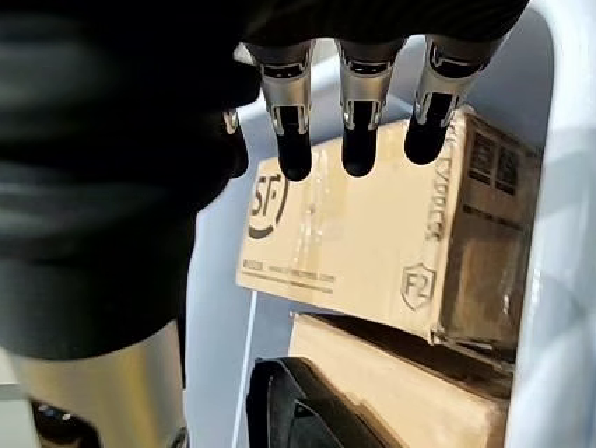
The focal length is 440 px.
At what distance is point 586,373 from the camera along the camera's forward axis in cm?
13.6

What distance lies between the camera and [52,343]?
60mm

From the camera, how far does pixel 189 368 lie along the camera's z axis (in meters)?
0.464

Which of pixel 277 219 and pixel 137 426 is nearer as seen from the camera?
pixel 137 426

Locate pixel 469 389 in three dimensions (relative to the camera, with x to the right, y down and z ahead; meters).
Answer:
(0.102, 0.098, 0.251)

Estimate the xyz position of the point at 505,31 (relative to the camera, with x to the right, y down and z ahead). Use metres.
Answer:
(0.045, -0.041, 0.094)

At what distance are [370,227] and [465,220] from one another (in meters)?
0.066

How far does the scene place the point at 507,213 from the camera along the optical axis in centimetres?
25.7

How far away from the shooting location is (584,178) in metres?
0.138

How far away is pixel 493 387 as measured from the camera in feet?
0.849

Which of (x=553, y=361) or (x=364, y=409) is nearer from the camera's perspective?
(x=553, y=361)

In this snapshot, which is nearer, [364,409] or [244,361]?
[364,409]

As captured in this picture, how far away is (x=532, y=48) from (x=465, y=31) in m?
0.115

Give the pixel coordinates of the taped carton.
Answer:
(385, 224)

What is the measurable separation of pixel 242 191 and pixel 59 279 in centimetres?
41.4

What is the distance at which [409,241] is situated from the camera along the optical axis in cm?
25.6

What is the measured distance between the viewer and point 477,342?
253 millimetres

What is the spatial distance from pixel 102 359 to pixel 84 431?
1.6 centimetres
